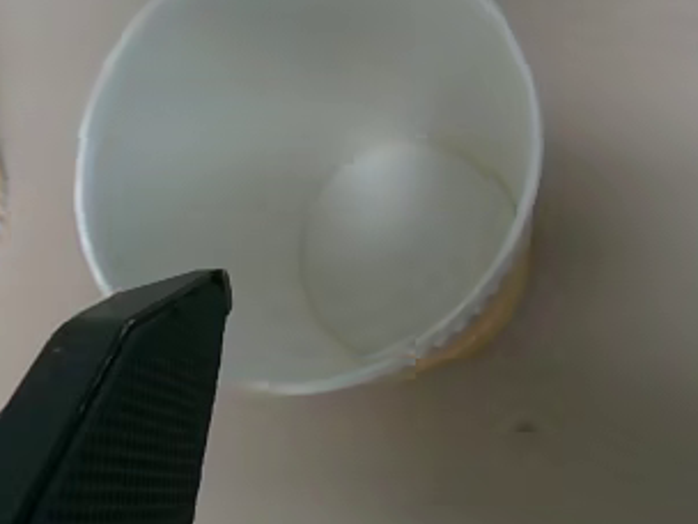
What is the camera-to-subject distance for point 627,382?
0.20 meters

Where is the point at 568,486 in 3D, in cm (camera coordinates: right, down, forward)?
(4.9, 5.0, 20.3)

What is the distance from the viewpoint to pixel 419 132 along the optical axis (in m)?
0.22

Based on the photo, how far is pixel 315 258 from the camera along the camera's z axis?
0.22 meters

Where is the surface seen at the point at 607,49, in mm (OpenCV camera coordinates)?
(63, -52, 215)

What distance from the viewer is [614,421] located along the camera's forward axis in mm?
203

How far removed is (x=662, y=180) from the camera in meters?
0.21

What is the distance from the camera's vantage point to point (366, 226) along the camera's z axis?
221mm

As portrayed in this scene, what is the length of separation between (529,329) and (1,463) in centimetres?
15.7

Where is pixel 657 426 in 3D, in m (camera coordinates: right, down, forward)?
(0.068, 0.036, 0.200)

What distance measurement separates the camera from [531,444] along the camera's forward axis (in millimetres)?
207

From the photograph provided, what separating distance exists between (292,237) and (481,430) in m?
0.06

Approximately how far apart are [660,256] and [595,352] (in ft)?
0.09

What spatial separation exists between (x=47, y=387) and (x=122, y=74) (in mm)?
123

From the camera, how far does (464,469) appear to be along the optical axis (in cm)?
21.0

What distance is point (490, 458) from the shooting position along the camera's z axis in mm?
209

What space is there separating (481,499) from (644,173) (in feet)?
0.28
